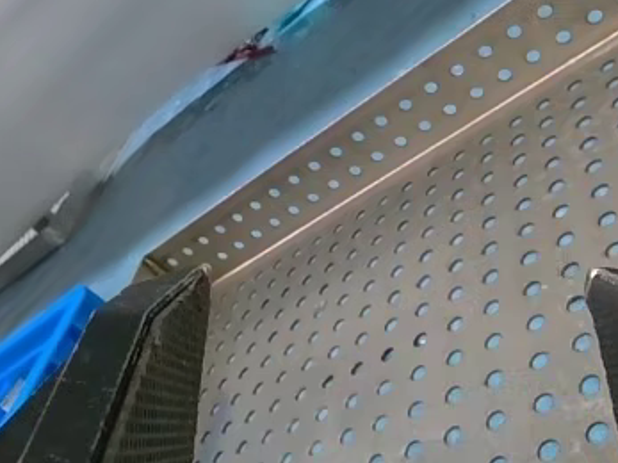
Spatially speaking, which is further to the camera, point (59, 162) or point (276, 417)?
point (59, 162)

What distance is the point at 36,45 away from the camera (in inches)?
31.39

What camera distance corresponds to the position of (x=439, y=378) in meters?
0.232

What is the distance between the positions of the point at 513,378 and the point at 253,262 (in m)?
0.222

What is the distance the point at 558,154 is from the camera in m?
0.268

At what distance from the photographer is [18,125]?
870 mm

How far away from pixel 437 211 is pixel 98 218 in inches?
23.81

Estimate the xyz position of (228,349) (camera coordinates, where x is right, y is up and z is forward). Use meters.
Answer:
(-0.039, -0.059, 0.354)

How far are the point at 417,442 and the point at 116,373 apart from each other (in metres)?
0.167

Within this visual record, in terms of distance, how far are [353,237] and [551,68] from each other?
0.386ft

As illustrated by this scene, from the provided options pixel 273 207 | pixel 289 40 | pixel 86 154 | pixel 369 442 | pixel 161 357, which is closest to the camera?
pixel 161 357

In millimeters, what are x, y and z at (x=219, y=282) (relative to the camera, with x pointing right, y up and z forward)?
(-53, -31, 424)

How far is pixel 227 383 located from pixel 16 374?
193 millimetres

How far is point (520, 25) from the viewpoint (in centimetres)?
30.2

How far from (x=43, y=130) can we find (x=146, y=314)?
2.821 ft

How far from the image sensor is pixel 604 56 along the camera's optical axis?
290 mm

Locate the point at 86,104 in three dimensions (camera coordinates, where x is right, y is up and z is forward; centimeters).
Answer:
(-26.5, 15.1, 85.0)

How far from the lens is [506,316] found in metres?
0.228

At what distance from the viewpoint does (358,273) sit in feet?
1.031

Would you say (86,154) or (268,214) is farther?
(86,154)

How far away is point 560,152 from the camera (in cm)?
26.8

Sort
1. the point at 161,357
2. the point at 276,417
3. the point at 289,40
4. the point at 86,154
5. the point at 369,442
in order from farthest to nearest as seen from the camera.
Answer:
the point at 86,154, the point at 289,40, the point at 276,417, the point at 369,442, the point at 161,357

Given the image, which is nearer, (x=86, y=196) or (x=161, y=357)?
(x=161, y=357)
